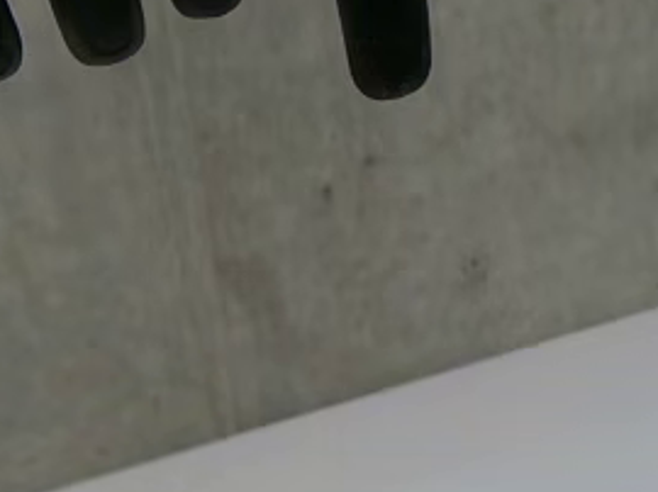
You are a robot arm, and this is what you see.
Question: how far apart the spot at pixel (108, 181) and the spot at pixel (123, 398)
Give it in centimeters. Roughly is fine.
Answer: Approximately 14 cm.

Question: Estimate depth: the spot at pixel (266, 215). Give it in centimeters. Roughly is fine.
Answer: The depth is 67 cm.

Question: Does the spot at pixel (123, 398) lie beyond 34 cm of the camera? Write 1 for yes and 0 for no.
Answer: 1

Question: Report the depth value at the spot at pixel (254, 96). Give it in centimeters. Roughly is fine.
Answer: I'd estimate 66 cm.

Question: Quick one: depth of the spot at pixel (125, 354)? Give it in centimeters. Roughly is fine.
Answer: Estimated at 63 cm.

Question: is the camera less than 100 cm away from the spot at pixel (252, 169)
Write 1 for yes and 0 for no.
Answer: 1

